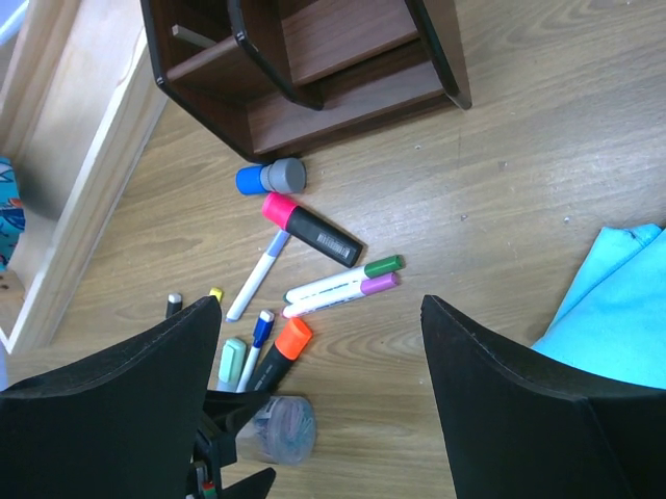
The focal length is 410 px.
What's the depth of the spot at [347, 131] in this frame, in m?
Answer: Around 0.361 metres.
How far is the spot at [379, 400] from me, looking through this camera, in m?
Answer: Around 0.362 metres.
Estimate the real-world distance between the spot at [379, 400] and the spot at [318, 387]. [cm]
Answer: Around 6.3 centimetres.
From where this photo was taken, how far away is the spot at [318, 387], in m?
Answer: Around 0.392 metres.
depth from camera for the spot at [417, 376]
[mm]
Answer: Around 343 millimetres.
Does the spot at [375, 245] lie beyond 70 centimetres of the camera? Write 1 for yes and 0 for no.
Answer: 0
